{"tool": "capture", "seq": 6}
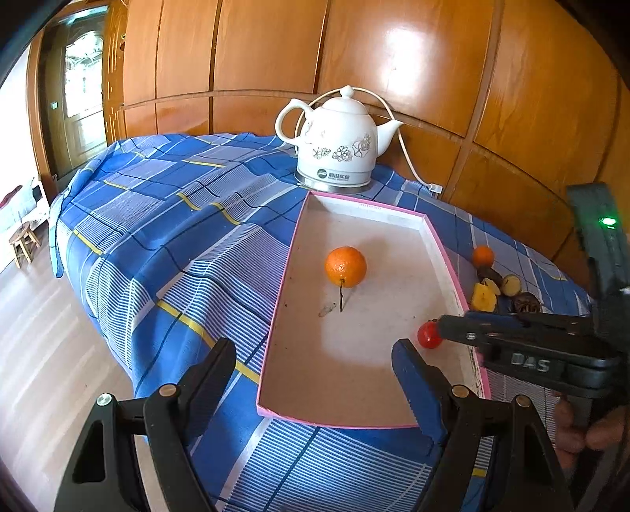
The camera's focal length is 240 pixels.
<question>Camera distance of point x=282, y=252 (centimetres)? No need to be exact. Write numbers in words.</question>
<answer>twenty-eight centimetres</answer>
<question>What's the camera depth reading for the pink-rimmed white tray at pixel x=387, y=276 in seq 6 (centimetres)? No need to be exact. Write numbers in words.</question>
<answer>twenty-seven centimetres</answer>
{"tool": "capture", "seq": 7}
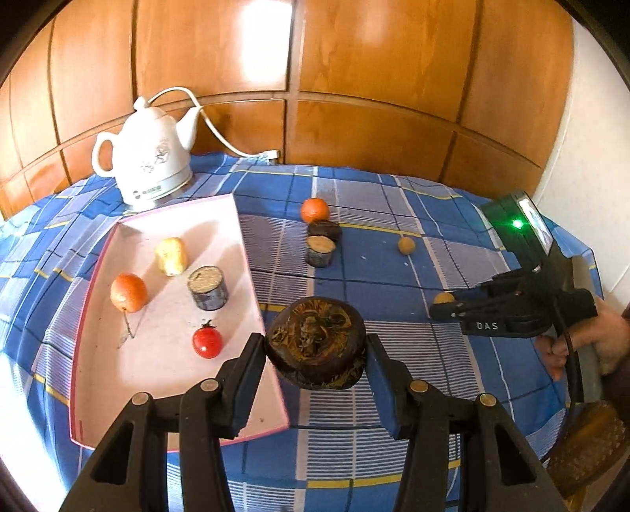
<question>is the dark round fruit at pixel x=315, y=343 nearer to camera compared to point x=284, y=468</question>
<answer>yes</answer>
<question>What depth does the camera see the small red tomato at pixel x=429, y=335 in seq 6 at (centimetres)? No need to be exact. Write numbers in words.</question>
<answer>nineteen centimetres</answer>
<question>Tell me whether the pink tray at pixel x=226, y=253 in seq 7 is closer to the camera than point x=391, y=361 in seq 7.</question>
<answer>no</answer>
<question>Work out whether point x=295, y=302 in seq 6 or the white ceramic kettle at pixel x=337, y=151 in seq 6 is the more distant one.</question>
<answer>the white ceramic kettle at pixel x=337, y=151 in seq 6</answer>
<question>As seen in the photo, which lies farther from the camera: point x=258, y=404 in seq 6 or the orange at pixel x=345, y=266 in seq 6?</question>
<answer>the orange at pixel x=345, y=266 in seq 6</answer>
